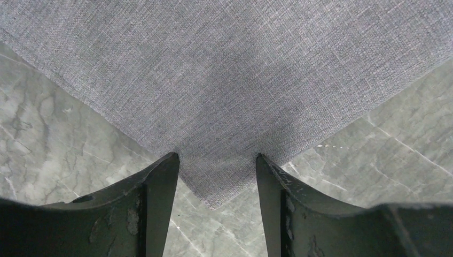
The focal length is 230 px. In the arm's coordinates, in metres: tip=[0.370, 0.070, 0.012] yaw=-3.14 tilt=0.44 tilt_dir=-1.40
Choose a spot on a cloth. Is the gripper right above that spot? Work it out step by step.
Cloth: pixel (227, 80)
Going straight down, the gripper lands at: (216, 155)
Gap right in the picture ≈ 0.007 m
Gap up in the picture ≈ 0.050 m
Picture right, in the arm's axes = (cos(yaw), sin(yaw)) = (cos(-3.14), sin(-3.14)) = (-1.000, -0.002)
Picture up, in the arm's axes = (-sin(yaw), cos(yaw)) = (0.002, -1.000)
Move = gap right × picture right + gap up × picture up = 0.007 × (-1.000, -0.002) + 0.050 × (0.002, -1.000) = (-0.007, -0.050) m
Goal = tip + move = (0.370, 0.070) + (-0.007, -0.050) = (0.363, 0.020) m
Distance to move = √((-0.007)² + (-0.050)²) = 0.050 m
Lined up (within 0.02 m)? 0.050 ≥ 0.02, so no
